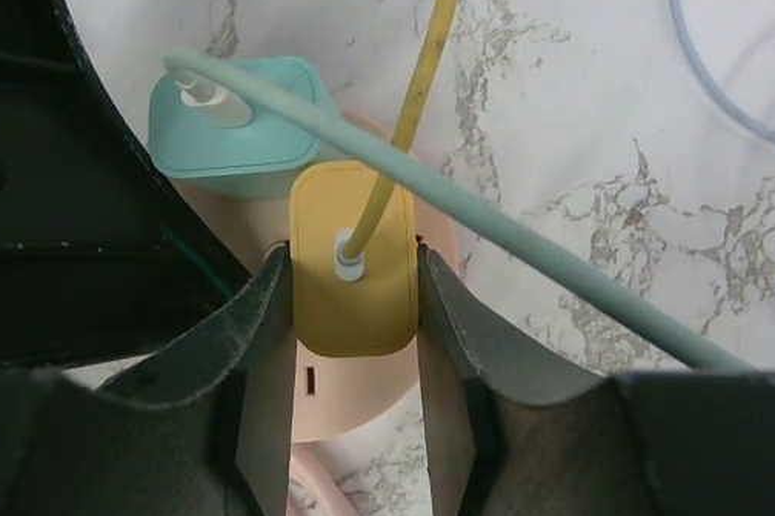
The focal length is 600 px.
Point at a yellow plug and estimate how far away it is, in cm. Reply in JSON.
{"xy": [354, 312], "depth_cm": 13.6}
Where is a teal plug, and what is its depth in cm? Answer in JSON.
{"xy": [212, 140], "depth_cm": 14.6}
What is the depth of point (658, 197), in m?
0.192
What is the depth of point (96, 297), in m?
0.131
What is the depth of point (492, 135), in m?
0.203
